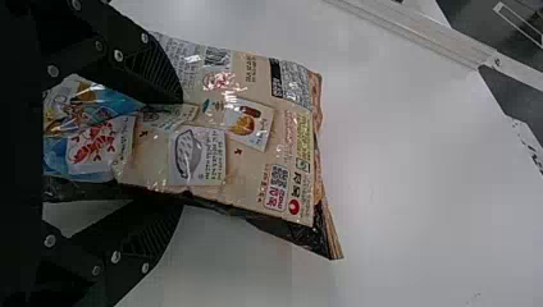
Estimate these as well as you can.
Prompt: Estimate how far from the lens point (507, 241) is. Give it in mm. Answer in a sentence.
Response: Point (507, 241) appears at a camera distance of 292mm.

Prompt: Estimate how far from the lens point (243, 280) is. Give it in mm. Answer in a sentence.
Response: Point (243, 280) appears at a camera distance of 182mm.

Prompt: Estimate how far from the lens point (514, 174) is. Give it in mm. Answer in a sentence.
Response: Point (514, 174) appears at a camera distance of 376mm.

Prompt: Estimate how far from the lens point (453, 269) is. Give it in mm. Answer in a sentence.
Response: Point (453, 269) appears at a camera distance of 245mm.

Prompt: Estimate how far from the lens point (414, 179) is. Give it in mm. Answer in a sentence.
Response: Point (414, 179) appears at a camera distance of 296mm.

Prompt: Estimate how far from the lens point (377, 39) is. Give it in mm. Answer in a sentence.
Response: Point (377, 39) appears at a camera distance of 466mm.

